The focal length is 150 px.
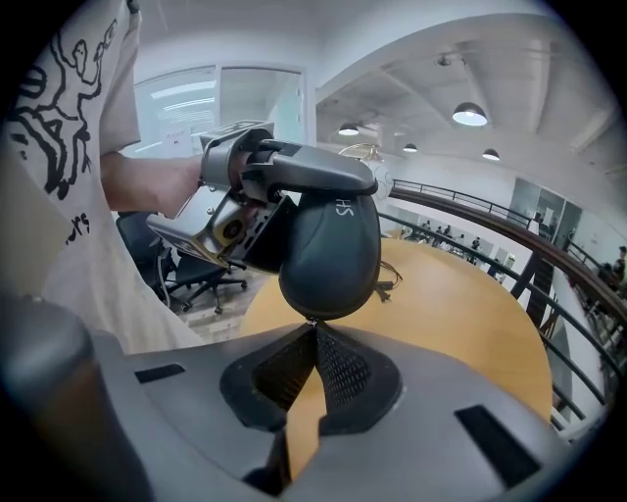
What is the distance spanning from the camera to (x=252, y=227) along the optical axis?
142 millimetres

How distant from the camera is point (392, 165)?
196.49 inches

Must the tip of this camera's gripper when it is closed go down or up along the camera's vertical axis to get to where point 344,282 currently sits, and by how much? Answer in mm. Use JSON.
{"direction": "up", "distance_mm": 29}

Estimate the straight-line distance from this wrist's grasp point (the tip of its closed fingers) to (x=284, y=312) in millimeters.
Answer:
291

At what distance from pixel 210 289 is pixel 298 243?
1729 mm

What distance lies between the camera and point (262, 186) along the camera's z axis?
5.00 inches

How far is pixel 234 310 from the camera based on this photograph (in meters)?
1.199

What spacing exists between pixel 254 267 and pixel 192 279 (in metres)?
1.215

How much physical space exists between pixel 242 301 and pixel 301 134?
194.4 centimetres

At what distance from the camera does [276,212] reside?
13.7 centimetres

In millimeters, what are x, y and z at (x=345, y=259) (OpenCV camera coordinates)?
(23, 6, 110)

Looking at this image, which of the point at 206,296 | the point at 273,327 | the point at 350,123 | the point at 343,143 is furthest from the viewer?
the point at 343,143

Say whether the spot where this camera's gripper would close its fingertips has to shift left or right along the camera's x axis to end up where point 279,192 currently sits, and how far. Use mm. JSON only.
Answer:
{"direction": "left", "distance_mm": 27}

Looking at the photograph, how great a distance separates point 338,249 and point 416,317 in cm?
37.6

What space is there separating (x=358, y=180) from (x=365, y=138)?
5.175m

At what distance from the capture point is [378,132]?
142.20 inches

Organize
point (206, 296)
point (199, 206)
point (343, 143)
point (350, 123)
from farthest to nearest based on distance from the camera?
point (343, 143)
point (350, 123)
point (206, 296)
point (199, 206)

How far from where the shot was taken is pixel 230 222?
0.382 ft

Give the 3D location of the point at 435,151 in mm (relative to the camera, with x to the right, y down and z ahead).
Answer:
(3954, -3272, 3509)

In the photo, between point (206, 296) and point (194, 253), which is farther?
point (206, 296)

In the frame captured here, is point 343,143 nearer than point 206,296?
No

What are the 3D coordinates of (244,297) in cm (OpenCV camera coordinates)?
(-69.6, 45.9, 134.9)

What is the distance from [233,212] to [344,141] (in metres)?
4.984

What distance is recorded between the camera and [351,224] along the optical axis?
11.3cm

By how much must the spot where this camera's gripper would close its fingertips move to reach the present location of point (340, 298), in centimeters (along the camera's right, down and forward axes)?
(2.7, -1.6, 0.5)

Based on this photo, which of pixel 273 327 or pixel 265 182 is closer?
pixel 265 182

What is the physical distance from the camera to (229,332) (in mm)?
1001
